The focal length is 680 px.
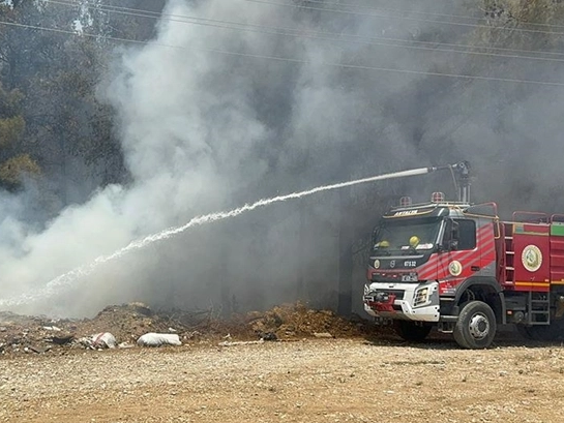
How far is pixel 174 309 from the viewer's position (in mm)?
15583

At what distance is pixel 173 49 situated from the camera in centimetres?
1797

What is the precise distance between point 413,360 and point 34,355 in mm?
6177

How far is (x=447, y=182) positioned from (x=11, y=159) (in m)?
11.7

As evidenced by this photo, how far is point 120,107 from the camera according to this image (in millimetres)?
18243

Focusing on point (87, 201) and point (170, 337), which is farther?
point (87, 201)

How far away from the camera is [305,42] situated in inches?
746

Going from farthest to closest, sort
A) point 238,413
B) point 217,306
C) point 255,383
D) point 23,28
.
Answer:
point 23,28
point 217,306
point 255,383
point 238,413

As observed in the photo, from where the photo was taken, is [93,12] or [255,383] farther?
[93,12]

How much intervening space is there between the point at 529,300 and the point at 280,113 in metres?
8.25

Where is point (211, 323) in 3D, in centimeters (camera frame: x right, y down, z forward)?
(-156, 247, 1505)

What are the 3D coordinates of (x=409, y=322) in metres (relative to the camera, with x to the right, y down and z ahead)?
(2.58, 2.25, 13.94)

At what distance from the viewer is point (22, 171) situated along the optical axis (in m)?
17.7

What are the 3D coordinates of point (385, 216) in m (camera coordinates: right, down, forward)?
(2.06, 0.11, 13.74)

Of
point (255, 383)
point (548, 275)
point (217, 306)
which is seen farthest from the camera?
point (217, 306)

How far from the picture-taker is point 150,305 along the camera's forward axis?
15680 mm

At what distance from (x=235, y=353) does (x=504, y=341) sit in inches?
250

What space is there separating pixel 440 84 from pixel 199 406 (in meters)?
15.2

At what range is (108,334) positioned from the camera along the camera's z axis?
40.0 feet

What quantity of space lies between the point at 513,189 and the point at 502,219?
278 inches

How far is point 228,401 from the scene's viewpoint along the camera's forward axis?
7.48m

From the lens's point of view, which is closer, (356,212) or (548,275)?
(548,275)

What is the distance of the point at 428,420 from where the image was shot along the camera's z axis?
22.8ft
